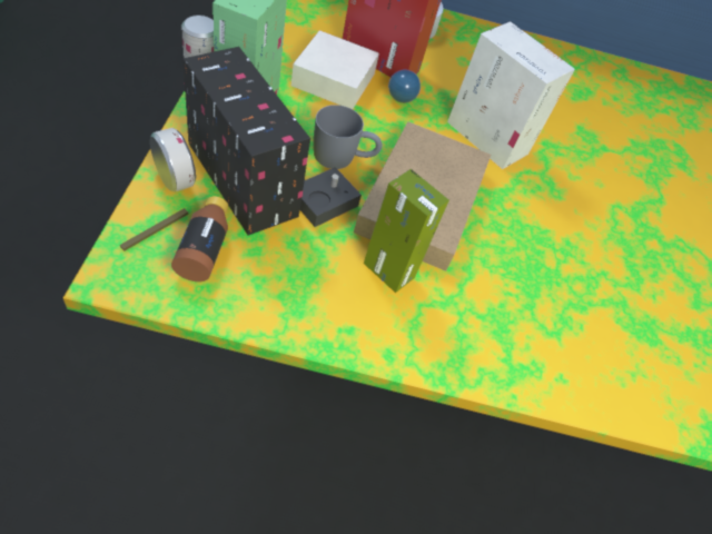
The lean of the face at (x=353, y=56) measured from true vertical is 90°.
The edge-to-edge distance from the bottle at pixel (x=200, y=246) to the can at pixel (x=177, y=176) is 3.5 cm.
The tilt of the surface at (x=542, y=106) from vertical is 0°.
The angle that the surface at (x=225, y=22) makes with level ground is 90°.
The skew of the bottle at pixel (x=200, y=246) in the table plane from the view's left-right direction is 81°.
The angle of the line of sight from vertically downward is 37°.
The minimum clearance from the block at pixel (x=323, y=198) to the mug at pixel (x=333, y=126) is 1.7 cm.
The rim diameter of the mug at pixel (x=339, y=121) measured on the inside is 7.1 cm.
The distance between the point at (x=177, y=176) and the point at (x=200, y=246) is 12.1 cm.
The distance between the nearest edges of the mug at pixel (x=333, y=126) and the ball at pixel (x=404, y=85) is 13.9 cm.
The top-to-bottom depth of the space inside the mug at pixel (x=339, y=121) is 6.5 cm.
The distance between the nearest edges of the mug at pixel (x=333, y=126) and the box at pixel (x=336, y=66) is 8.4 cm.
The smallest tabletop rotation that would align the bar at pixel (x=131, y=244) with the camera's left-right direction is 47°.
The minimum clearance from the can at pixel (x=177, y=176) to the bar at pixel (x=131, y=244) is 2.6 cm.
